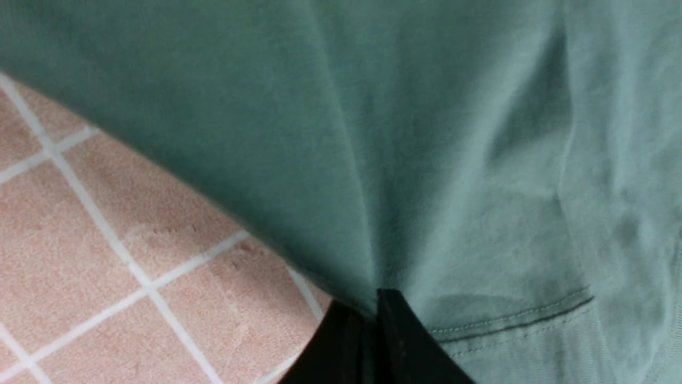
Out of the point at (650, 334) and the point at (127, 192), which one is the farther away?
Answer:
the point at (650, 334)
For this image, determine the depth of the point at (363, 141). Give it in cm. Roughly is fine.
Answer:
about 16 cm
Does the camera see the point at (433, 66) from a shorter distance than the point at (516, 261)? True or false?
Answer:
true
Is the point at (175, 162) less than 30 cm away from where the picture was taken? True or false?
Answer:
true
Distance from camera to the point at (439, 28): does it exceed 10 cm? True or false?
Answer:
true
Give an estimate of the distance between the point at (650, 334) and the point at (175, 162). Give it in cm. Roughly is fine.
Answer:
about 21 cm
Find the real distance, not the image one, between the point at (516, 261) and the point at (433, 66). Give it in cm. Roughly is fine.
Answer:
about 8 cm
